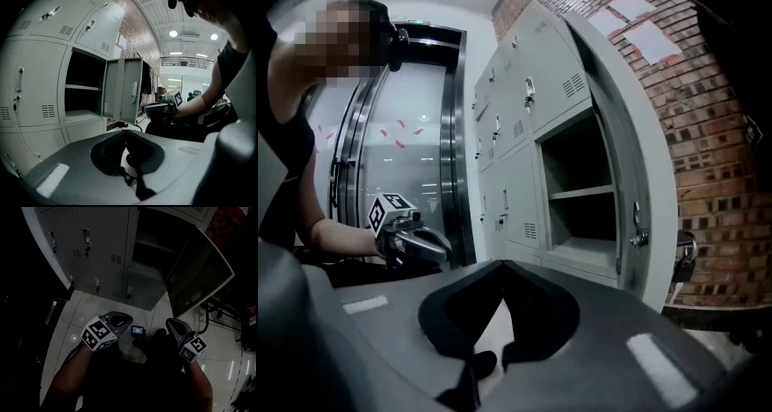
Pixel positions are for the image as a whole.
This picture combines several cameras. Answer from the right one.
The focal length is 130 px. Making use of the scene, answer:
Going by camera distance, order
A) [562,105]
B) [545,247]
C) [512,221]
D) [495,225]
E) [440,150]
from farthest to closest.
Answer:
[440,150], [495,225], [512,221], [545,247], [562,105]

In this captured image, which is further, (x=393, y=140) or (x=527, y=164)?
(x=393, y=140)

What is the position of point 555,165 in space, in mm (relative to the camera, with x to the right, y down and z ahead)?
(174, -170, 545)

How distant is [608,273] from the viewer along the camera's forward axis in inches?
12.44

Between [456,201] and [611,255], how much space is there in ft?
3.111

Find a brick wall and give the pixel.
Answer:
(719, 154)

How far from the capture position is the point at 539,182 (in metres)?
0.494

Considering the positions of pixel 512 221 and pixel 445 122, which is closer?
pixel 512 221

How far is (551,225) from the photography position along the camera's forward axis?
1.694 feet

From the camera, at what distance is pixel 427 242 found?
0.208 meters

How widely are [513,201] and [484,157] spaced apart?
413mm

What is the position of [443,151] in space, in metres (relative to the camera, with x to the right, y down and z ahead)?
(-0.607, -0.465, 0.980)

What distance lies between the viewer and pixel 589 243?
1.615 ft

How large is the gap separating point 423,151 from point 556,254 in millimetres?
1194

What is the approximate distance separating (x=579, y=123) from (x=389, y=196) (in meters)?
0.570

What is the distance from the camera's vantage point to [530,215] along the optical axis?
1.809 feet

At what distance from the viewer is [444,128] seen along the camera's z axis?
3.232 ft

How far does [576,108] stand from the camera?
33.2cm
